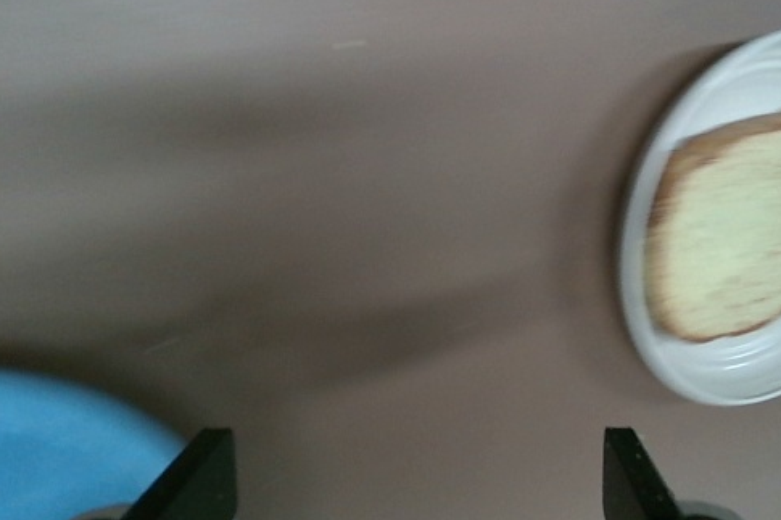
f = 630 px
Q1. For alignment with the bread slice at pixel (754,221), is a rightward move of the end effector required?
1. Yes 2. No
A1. 1.

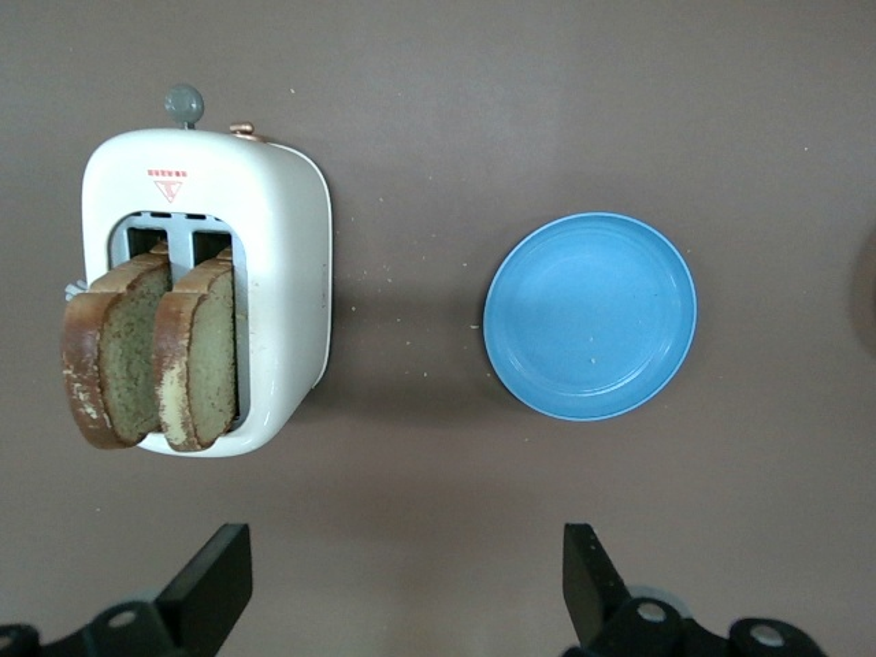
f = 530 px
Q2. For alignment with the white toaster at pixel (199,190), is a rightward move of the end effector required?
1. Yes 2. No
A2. 2.

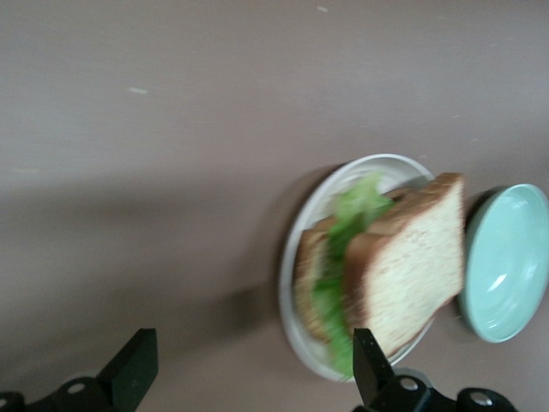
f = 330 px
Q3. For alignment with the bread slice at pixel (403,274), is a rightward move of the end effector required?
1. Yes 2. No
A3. 1.

